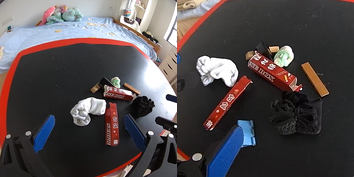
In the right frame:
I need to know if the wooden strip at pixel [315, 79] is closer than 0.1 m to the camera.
No.
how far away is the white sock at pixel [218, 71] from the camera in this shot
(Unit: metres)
Approximately 0.210 m.
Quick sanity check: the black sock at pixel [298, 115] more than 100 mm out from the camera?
Yes.
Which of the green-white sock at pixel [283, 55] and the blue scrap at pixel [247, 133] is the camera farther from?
The green-white sock.
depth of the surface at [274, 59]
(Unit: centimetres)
Approximately 22.0 cm.
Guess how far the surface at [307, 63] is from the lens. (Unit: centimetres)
Approximately 21.1 cm.
